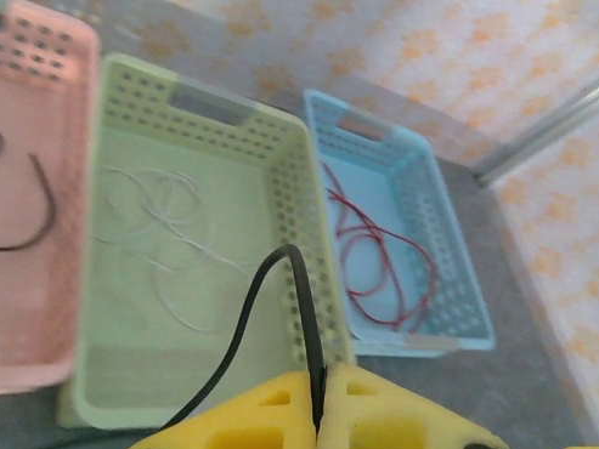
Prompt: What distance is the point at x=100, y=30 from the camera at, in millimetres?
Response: 493 millimetres

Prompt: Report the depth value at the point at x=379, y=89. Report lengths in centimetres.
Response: 65.4 centimetres

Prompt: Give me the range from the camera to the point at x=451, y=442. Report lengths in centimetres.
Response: 6.3 centimetres

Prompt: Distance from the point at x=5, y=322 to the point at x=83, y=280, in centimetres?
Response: 8.7 centimetres

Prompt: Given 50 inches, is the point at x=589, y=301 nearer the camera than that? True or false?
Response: true

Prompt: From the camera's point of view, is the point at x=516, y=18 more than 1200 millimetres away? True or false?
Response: false

